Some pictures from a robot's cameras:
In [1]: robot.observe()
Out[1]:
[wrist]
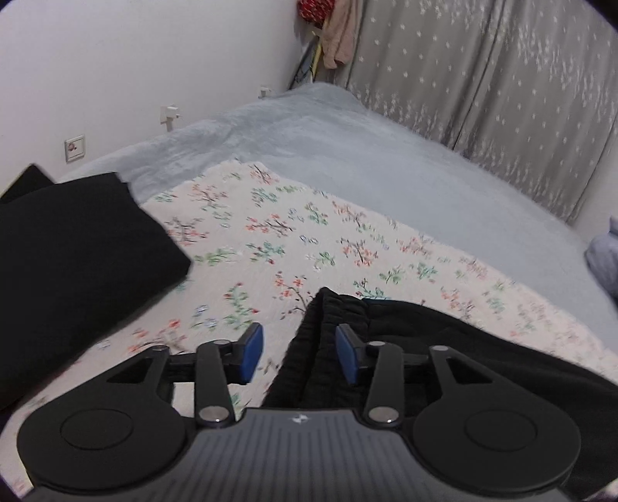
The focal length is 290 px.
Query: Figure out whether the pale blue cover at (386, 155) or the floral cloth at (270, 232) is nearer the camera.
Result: the floral cloth
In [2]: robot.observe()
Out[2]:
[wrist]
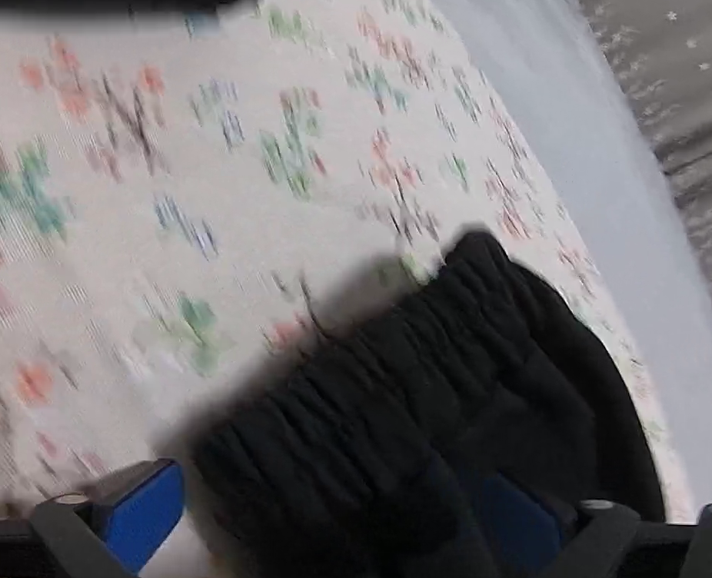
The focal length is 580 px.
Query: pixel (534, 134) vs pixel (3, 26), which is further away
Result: pixel (534, 134)
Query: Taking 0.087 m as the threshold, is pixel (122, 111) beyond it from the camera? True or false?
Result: true
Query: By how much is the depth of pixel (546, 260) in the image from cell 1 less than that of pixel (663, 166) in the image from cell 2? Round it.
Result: 1.30 m
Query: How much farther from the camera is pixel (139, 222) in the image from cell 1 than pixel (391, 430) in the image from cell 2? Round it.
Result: 0.08 m
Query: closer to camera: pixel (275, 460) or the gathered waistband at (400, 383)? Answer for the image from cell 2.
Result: pixel (275, 460)
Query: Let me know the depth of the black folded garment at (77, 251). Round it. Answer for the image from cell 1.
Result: 0.19 m
